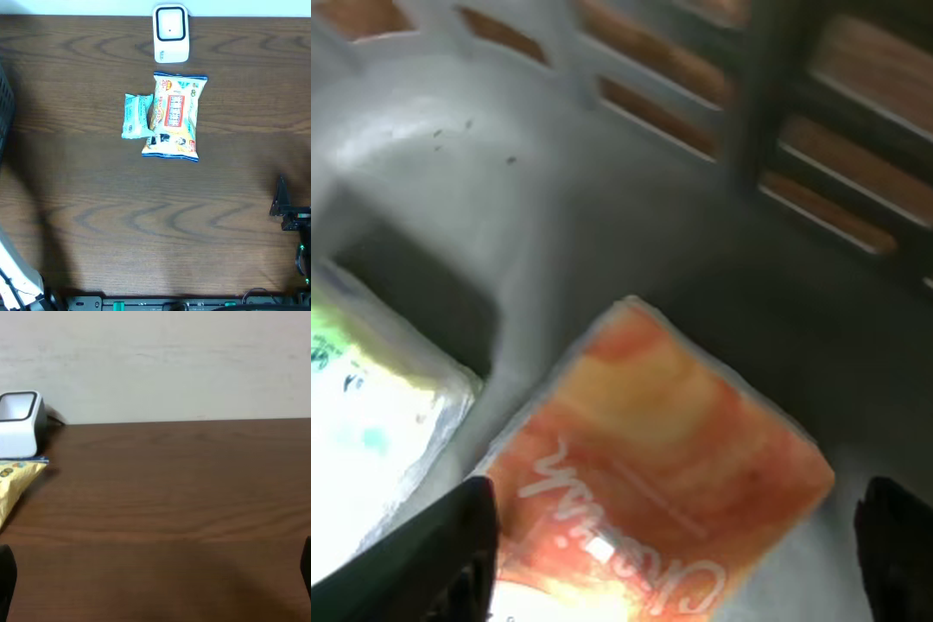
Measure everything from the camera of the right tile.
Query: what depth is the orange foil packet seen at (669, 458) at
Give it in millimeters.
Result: Approximately 98 mm.
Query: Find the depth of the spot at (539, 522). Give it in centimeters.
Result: Depth: 9.9 cm.
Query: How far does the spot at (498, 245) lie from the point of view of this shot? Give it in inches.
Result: 5.1 in or so.
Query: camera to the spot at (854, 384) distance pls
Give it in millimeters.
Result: 117 mm or so.
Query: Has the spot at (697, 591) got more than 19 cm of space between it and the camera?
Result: no
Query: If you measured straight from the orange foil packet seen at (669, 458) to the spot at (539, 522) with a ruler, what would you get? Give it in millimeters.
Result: Just about 25 mm.
